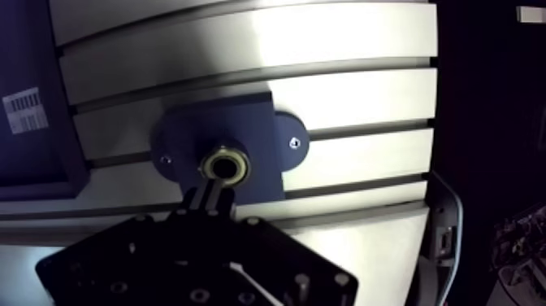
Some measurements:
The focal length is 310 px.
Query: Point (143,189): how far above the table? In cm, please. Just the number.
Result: 0.0
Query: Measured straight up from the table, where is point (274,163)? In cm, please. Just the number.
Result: 2.5
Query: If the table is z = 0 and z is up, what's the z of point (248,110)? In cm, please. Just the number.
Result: 2.5
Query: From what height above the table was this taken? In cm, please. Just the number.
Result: 21.3
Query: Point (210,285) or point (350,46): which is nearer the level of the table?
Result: point (350,46)
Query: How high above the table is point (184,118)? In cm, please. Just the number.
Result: 2.5
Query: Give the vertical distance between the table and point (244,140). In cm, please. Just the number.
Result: 2.5
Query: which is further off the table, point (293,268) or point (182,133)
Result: point (293,268)
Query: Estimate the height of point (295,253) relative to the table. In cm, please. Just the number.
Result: 13.1
